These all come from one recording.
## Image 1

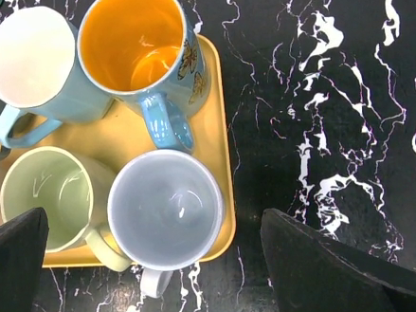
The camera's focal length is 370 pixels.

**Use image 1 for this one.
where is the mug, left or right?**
left

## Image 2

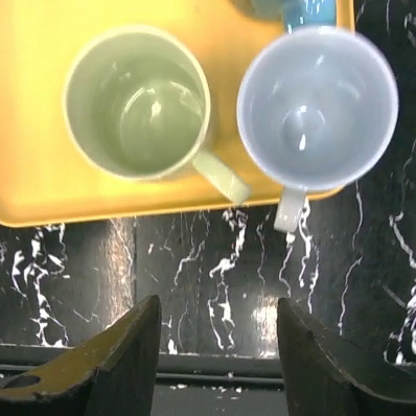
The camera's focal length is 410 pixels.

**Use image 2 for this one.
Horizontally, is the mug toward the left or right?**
right

